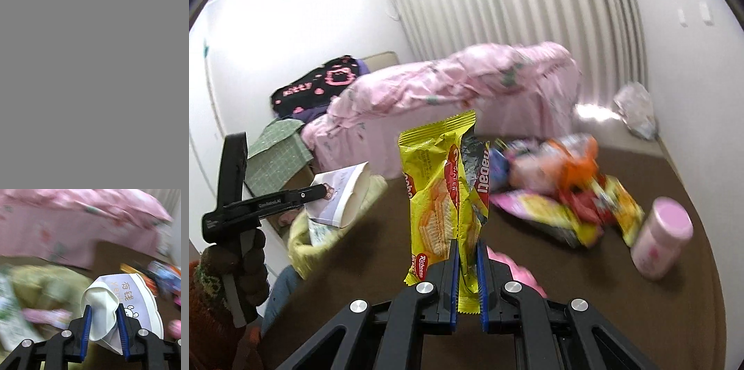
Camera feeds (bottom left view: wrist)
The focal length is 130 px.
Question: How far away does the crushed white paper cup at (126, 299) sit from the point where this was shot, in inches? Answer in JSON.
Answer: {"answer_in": 5.2}

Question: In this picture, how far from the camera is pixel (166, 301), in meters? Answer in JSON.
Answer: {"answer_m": 0.278}

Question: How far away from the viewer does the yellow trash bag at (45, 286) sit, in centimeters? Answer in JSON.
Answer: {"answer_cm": 27.7}

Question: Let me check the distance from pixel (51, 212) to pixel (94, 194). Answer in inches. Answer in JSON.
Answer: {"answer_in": 7.5}

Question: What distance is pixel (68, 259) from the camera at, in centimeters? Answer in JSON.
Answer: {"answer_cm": 60.1}

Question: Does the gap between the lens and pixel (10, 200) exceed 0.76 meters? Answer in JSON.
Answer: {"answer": false}

